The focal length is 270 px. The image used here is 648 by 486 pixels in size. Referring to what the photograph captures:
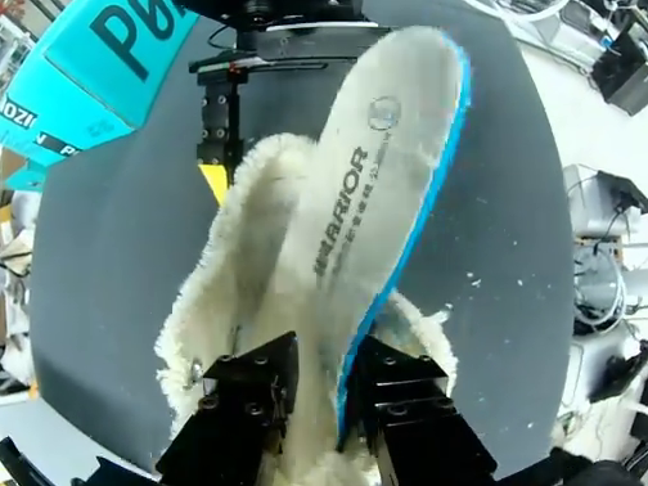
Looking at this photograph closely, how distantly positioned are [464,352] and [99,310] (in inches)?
12.73

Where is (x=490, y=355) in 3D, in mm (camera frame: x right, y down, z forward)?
(117, 80, 153)

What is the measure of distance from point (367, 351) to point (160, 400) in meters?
0.20

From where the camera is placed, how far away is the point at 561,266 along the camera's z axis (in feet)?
0.51

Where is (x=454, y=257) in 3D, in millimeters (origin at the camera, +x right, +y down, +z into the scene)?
(87, 10, 167)

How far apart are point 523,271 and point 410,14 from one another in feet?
0.92

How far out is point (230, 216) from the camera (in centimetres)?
13.6

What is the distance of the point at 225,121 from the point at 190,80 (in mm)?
156

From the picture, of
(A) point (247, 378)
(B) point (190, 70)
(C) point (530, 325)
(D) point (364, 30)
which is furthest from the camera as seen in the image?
(C) point (530, 325)

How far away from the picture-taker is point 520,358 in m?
0.15

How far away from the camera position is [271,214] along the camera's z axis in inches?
6.26

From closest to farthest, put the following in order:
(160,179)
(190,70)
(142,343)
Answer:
1. (190,70)
2. (142,343)
3. (160,179)

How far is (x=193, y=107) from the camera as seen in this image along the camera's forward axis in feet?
0.71

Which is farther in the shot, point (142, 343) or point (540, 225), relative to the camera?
point (142, 343)

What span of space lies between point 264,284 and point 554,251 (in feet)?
0.71

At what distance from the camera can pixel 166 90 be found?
22.9cm

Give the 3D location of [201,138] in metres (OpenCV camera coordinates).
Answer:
(-0.108, -0.091, 0.208)

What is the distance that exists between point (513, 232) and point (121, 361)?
0.35 m

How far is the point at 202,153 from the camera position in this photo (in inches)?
5.78

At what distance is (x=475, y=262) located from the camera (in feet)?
0.54

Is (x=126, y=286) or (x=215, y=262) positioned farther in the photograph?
(x=126, y=286)

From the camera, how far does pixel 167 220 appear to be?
0.20 metres

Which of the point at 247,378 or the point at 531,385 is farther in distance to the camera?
the point at 531,385
